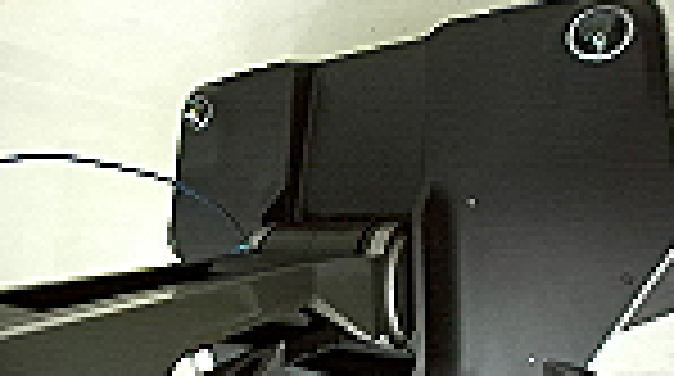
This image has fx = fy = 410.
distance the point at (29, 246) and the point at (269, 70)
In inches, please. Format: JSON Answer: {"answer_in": 48.7}
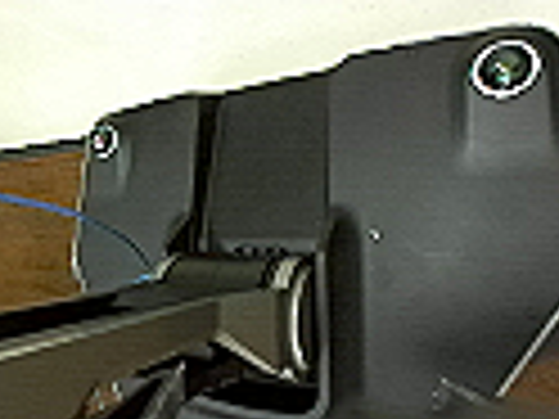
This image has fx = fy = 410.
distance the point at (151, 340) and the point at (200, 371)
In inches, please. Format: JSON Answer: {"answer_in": 3.6}
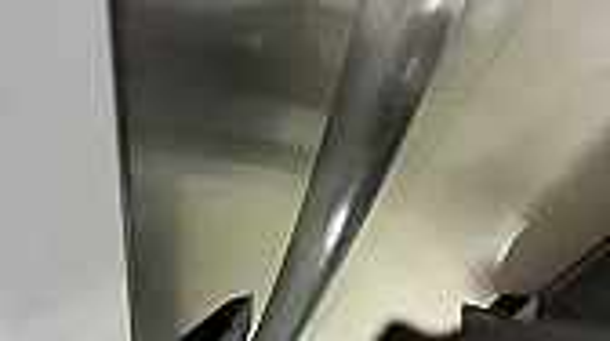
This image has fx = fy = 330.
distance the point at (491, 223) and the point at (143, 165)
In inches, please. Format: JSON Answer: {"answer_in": 34.4}
